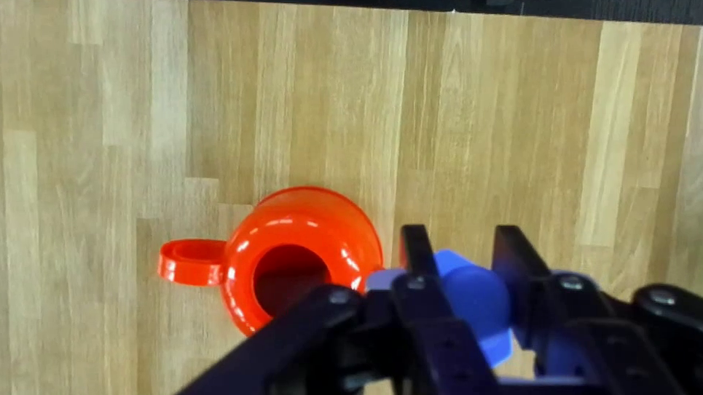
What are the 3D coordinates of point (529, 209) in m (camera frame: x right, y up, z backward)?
(0.134, -0.009, -0.399)

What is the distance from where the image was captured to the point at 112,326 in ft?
1.462

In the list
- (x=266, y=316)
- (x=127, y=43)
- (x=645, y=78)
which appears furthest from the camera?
(x=127, y=43)

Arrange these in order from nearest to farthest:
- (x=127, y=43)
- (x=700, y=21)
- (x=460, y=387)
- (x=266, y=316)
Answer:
(x=460, y=387) → (x=266, y=316) → (x=127, y=43) → (x=700, y=21)

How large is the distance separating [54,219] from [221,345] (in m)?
0.168

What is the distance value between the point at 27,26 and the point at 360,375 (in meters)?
0.422

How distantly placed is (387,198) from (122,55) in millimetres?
230

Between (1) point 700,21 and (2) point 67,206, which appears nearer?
(2) point 67,206

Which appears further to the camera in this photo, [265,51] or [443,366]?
[265,51]

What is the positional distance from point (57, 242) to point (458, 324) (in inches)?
16.74

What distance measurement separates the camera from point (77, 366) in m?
0.454

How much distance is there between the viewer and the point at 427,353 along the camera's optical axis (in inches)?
3.68

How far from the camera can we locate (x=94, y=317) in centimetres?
44.6

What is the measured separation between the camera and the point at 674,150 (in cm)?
38.2

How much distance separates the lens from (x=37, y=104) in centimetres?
42.4

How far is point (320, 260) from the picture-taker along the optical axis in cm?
35.8

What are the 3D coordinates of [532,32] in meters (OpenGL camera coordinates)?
(0.132, 0.120, -0.383)

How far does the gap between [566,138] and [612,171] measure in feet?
0.137

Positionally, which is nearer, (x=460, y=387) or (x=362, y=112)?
(x=460, y=387)

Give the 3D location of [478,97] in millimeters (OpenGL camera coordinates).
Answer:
(94, 75, -392)

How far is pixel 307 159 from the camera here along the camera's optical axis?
16.20 inches

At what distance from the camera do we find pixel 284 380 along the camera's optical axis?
9.5 centimetres

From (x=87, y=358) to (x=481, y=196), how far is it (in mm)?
350
